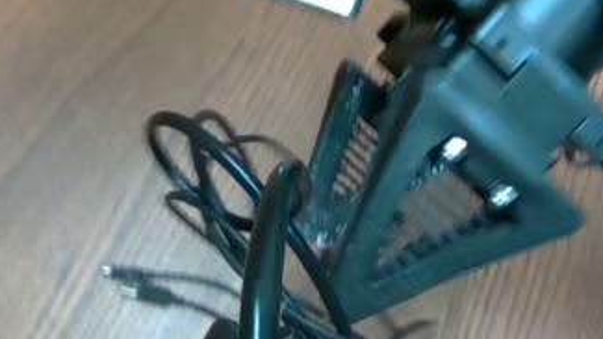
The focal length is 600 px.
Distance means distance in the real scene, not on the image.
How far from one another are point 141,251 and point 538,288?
335 millimetres

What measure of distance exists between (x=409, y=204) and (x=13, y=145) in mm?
441

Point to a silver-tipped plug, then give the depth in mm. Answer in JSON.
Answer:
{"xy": [134, 288], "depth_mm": 486}

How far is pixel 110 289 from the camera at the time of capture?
0.484 m

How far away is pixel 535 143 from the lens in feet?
0.600

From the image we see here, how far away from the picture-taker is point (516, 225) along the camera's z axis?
190mm

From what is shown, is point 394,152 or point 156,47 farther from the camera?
point 156,47

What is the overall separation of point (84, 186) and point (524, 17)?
0.414 meters

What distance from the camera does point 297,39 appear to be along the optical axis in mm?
599

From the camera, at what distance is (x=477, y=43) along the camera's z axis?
17.9cm

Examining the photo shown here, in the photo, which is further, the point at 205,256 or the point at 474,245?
the point at 205,256

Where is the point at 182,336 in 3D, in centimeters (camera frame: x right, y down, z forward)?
(-9.4, 13.1, 47.7)

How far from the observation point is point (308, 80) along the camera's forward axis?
0.582 metres

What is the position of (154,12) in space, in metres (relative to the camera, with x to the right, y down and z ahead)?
(-0.149, -0.160, 0.595)

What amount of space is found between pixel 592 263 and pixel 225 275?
0.316 metres

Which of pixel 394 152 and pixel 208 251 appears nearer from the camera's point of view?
pixel 394 152

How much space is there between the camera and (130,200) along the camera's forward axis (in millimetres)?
515

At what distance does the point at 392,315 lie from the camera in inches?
19.77
